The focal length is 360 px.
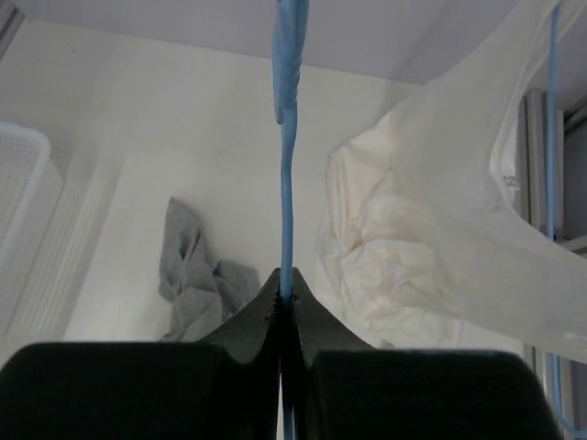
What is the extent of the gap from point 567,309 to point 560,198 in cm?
44.7

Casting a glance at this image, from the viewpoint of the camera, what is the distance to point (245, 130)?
63.4 cm

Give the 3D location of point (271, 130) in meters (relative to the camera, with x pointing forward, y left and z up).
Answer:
(0.633, 0.038, 0.163)

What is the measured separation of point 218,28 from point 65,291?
51.1 cm

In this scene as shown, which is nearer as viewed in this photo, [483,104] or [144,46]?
[483,104]

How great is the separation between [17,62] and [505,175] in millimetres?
850

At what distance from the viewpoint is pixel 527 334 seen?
0.264m

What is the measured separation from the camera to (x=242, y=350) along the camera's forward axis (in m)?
0.070

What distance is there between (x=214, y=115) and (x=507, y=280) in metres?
0.529

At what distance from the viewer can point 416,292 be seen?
0.472 m

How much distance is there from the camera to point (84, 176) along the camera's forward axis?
61.3 cm

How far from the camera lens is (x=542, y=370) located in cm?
48.7

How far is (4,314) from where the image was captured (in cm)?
51.7

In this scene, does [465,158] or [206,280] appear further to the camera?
[206,280]

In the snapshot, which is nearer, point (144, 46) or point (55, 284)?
point (55, 284)

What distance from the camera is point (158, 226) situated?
23.04 inches

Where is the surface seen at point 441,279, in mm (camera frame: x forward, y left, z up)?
(441, -183, -69)

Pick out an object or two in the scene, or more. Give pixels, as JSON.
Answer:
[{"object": "wire", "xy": [287, 183]}]
